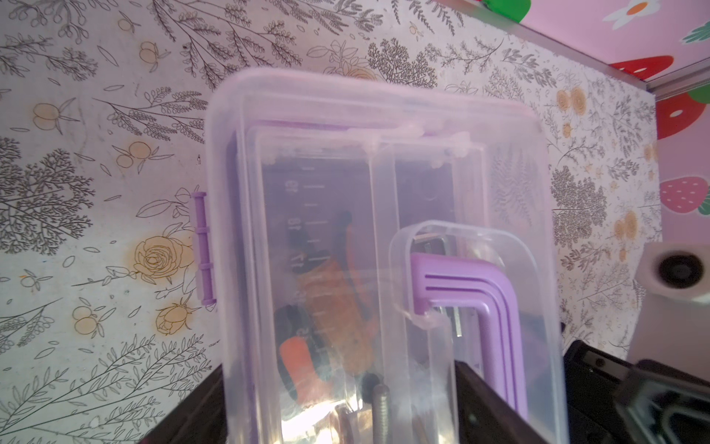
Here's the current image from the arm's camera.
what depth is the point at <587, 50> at 0.40 m
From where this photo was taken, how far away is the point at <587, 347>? 0.19 m
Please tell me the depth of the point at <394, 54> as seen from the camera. 0.24 m
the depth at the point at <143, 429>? 0.16 m
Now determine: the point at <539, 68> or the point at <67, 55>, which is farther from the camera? the point at <539, 68>
